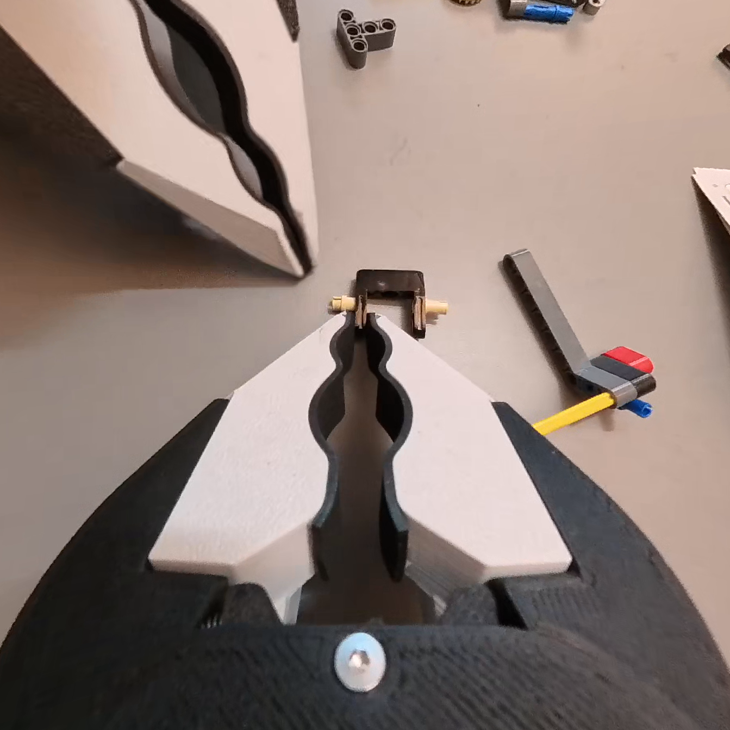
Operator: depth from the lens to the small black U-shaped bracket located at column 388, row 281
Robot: about 15.3 centimeters
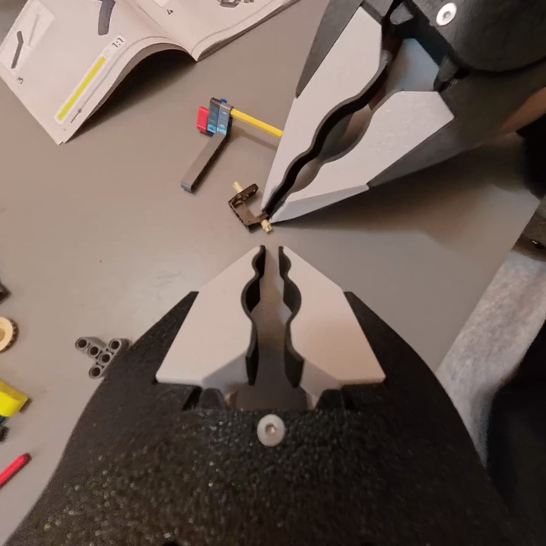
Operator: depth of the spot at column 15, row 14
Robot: about 19.5 centimeters
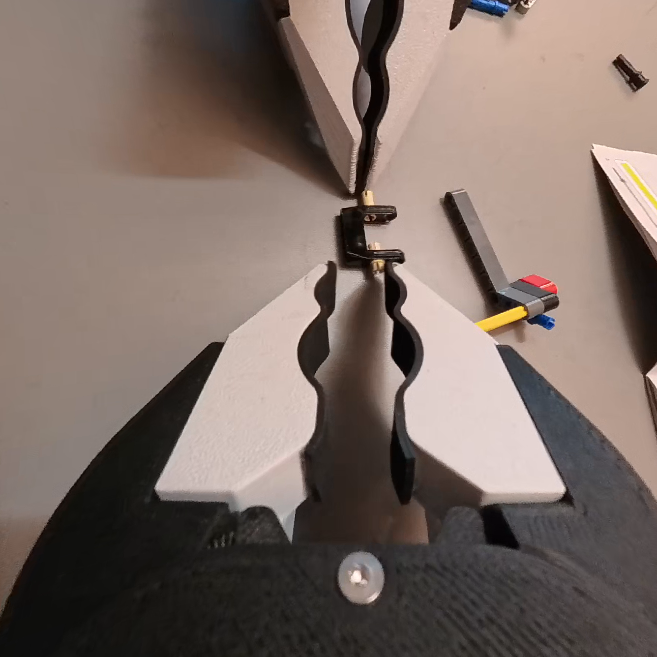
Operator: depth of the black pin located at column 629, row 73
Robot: about 21.5 centimeters
